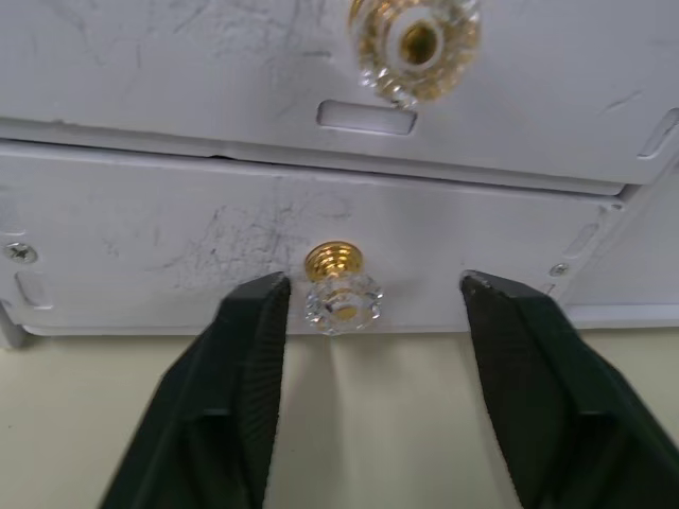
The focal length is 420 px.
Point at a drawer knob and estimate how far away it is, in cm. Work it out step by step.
Pixel: (345, 297)
Opposite edges: (342, 241), (344, 332)
Span in pixels = sqrt((344 - 342)^2 + (332 - 241)^2) = 91 px
Physical span ≈ 2.0 cm
Distance = focal length * physical span / span in pixels = 420 * 2.0 / 91 = 9.2 cm
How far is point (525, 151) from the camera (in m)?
0.087
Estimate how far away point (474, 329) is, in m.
0.087
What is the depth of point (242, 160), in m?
0.083
